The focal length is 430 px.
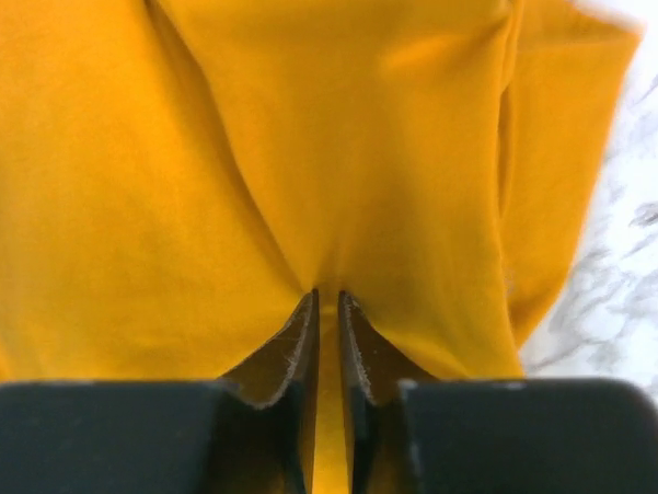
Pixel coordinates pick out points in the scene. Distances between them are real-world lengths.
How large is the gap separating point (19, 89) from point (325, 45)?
0.307ft

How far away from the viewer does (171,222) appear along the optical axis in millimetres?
134

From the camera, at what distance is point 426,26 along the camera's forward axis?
0.12 m

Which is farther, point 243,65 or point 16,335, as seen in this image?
point 16,335

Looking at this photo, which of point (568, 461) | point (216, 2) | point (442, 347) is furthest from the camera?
point (442, 347)

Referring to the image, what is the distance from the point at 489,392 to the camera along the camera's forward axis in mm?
33

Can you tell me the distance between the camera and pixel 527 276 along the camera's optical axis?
14.1cm

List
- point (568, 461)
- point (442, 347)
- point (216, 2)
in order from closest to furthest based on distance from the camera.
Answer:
point (568, 461), point (216, 2), point (442, 347)

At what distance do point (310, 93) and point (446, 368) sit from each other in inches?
3.85

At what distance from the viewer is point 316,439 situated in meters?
0.15

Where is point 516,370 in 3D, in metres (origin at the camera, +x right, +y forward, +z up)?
(0.059, 0.133, -0.039)

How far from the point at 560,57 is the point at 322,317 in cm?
11.0

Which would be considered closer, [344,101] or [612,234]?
[344,101]

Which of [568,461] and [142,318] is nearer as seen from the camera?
[568,461]

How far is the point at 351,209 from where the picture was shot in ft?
0.45

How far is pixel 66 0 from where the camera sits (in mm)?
123

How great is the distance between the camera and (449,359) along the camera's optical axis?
0.456ft

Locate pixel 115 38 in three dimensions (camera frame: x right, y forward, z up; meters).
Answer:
(-0.062, 0.124, 0.061)

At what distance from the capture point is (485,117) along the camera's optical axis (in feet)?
0.40

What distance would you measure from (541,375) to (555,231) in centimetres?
5.9

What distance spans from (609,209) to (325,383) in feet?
0.38

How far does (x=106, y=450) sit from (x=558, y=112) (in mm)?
143

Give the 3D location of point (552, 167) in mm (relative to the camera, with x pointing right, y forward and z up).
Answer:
(71, 133, 25)
